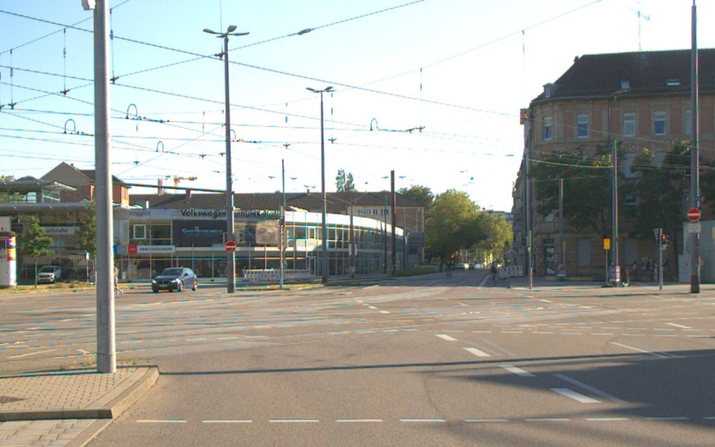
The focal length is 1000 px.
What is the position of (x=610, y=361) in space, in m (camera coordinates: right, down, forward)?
(4.36, 2.27, 17.51)

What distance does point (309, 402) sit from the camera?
11.7 meters

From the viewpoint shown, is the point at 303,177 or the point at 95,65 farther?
the point at 303,177

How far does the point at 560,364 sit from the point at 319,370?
13.8 feet

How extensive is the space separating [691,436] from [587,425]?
107 centimetres

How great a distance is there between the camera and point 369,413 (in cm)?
1097

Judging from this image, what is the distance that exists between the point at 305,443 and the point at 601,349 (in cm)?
1173

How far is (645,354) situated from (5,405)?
12.4 m

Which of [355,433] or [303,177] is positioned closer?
[355,433]

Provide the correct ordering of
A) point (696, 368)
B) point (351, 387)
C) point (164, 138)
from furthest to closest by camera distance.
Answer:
point (164, 138)
point (696, 368)
point (351, 387)

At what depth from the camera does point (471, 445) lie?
29.5 ft

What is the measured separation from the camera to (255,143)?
32.5 m

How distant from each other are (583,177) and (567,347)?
61808 millimetres

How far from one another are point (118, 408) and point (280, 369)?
17.7ft

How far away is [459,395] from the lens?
42.1 ft

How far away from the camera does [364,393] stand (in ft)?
41.6

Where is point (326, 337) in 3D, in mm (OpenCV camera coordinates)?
(-663, 2311, 21308)

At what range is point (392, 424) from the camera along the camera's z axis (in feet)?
33.6

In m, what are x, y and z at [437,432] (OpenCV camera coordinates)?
(0.78, 1.94, 9.75)

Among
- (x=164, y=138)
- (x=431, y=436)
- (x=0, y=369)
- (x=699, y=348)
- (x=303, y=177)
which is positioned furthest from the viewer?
(x=303, y=177)

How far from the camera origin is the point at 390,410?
1102 cm

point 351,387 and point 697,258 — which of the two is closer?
point 351,387

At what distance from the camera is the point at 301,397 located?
39.9 ft
